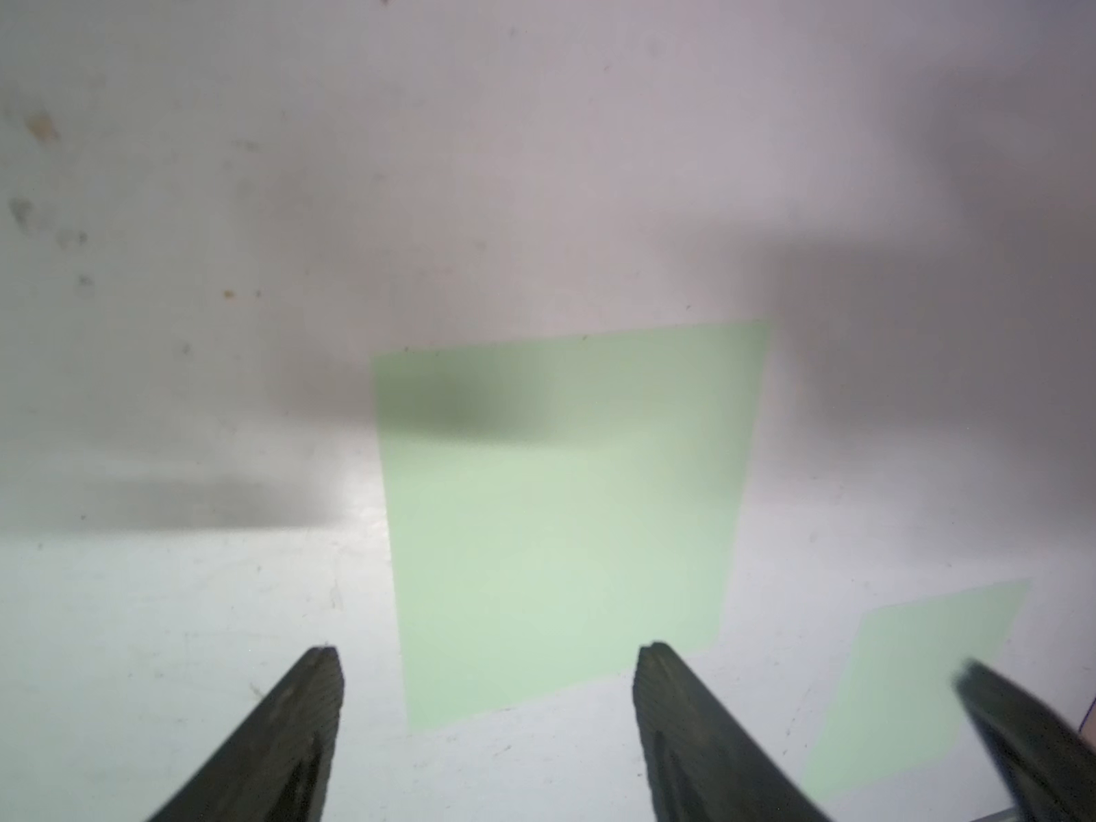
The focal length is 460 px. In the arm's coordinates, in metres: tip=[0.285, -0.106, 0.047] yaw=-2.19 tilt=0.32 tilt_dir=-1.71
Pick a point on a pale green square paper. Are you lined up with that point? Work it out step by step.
Pale green square paper: at (566, 452)
Where the gripper would land: (453, 546)
Error right in the image ~ 0.033 m
Error up in the image ~ 0.024 m
Image right, in the arm's axes = (cos(yaw), sin(yaw)) = (cos(-2.19), sin(-2.19)) = (-0.580, -0.814)
Image up, in the arm's axes = (-sin(yaw), cos(yaw)) = (0.814, -0.580)
Move = error right * image right + error up * image up = 0.033 * (-0.580, -0.814) + 0.024 * (0.814, -0.580) = (0.000, -0.041) m
New position = tip + move = (0.285, -0.106) + (0.000, -0.041) = (0.285, -0.147) m
Length of the move = sqrt(0.000**2 + (-0.041)**2) = 0.041 m
Lined up (within 0.02 m)? 0.041 >= 0.02, so no
